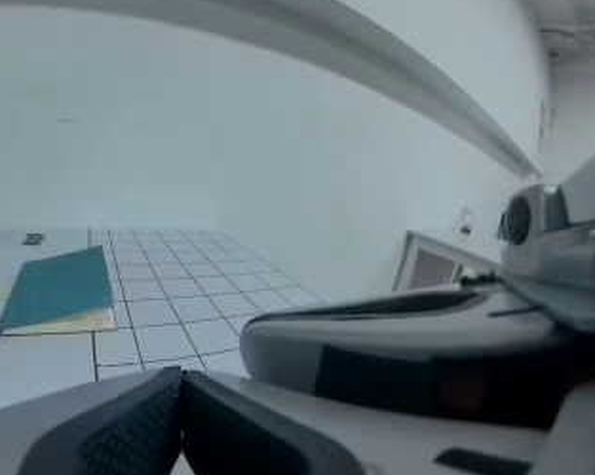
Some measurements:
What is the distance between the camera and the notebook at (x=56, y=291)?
0.285 meters
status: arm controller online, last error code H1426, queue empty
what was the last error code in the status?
The last error code was H1426.
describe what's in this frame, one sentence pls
A wrist-level view of a white surface with a black grid, a teal-covered book lying at the left, dark gripper fingers at the bottom, and a grey and black piece of robot hardware on the right against pale walls.
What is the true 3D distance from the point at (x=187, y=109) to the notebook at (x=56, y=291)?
0.600 meters
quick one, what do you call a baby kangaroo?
A joey
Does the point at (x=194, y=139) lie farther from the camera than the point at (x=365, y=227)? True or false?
False
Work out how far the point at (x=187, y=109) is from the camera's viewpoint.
0.698 meters
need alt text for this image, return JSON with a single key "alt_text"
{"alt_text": "Gripper camera view of a book on a white tabletop marked with a black grid, with robot hardware to the right"}
